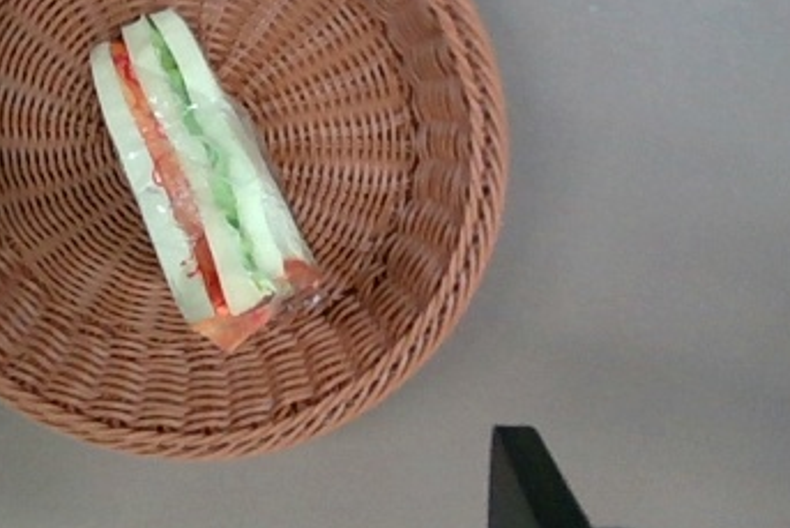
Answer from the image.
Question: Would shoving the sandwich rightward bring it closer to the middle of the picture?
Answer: yes

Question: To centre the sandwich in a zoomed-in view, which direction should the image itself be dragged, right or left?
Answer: right

